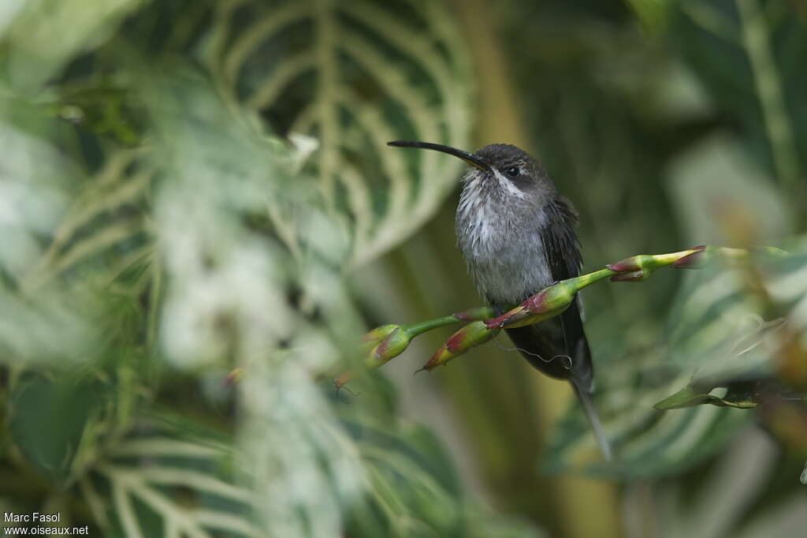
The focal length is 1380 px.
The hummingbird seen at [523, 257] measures 0.04 metres across.
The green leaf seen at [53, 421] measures 0.03 metres across.
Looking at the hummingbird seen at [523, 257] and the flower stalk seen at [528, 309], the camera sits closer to the flower stalk.
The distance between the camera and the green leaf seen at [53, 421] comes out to 0.44 metres.
